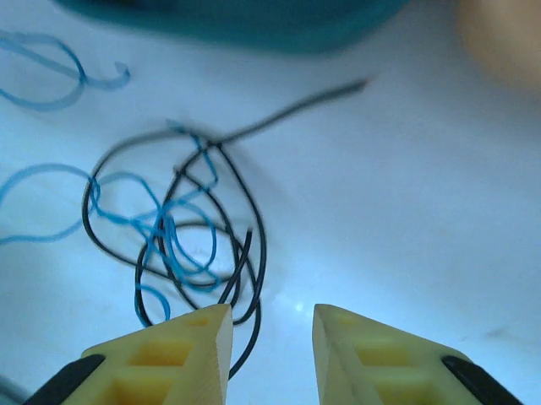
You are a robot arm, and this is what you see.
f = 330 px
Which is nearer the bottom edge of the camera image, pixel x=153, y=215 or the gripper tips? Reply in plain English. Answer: The gripper tips are nearer the bottom of the camera image than pixel x=153, y=215.
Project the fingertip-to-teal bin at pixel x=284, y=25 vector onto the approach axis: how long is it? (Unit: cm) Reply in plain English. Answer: 11.8 centimetres or so.
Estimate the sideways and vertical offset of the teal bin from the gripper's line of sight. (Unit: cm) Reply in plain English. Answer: That's 0.5 centimetres right and 7.7 centimetres up.
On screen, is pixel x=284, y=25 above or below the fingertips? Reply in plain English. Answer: In the photo, pixel x=284, y=25 is above the fingertips.
